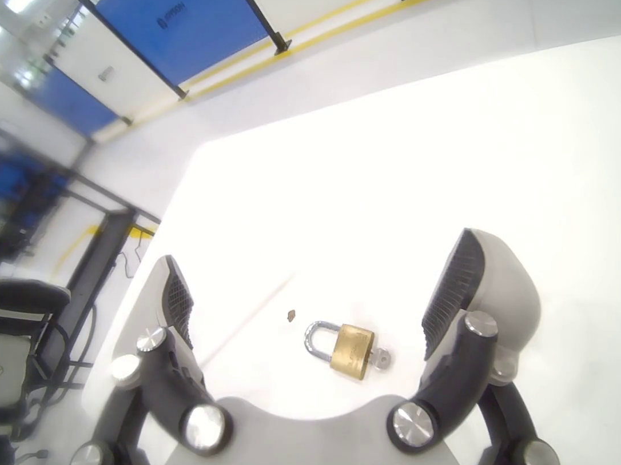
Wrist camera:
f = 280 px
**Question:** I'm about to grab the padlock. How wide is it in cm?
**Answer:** I'd estimate 4.5 centimetres.

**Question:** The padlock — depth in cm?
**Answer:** 25.8 centimetres from the camera.

